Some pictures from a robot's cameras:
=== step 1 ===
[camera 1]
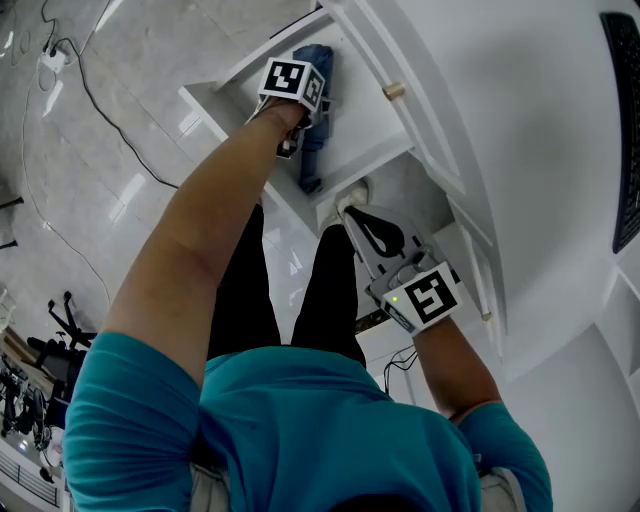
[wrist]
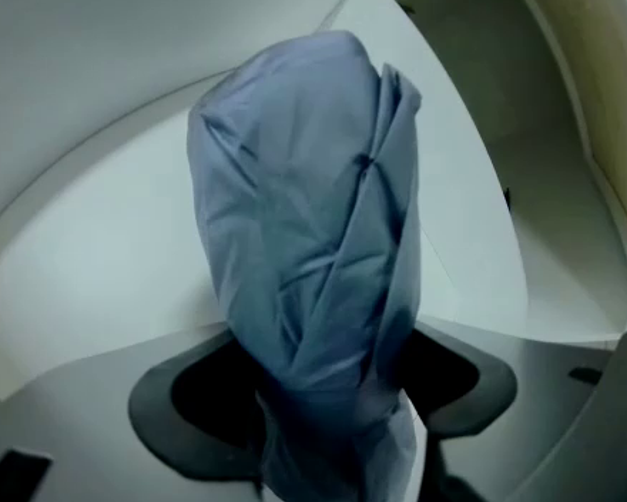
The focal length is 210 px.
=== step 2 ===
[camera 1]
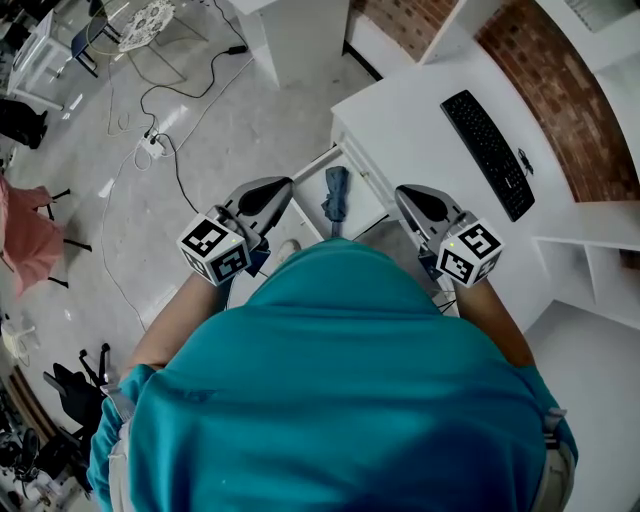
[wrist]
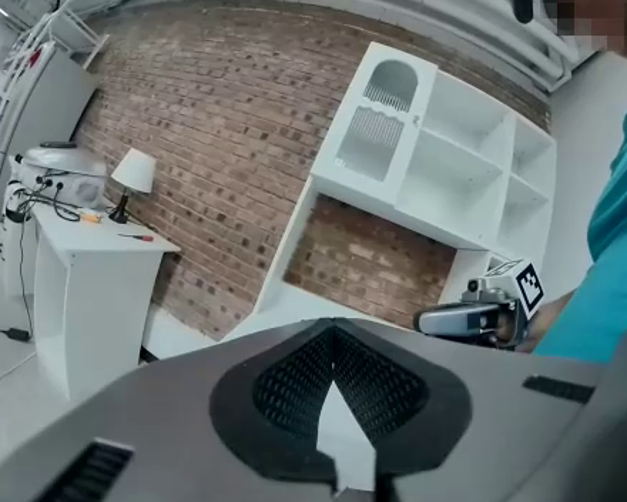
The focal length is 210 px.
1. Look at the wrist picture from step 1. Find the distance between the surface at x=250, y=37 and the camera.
16.3 inches.
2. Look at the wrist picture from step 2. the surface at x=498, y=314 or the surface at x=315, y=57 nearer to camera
The surface at x=498, y=314.
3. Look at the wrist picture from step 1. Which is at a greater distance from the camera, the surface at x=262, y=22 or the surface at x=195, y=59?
The surface at x=262, y=22.
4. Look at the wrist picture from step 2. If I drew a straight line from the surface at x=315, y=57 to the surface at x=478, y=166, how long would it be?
40.7 inches.
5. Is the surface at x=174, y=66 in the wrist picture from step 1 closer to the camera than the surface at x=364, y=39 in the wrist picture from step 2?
Yep.
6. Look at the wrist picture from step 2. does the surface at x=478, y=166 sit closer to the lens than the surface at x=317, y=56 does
Yep.
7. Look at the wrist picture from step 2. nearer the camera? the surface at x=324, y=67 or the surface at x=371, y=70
The surface at x=371, y=70.
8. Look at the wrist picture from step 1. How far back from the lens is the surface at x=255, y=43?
16.6 inches.
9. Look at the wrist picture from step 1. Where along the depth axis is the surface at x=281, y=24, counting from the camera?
17.9 inches.
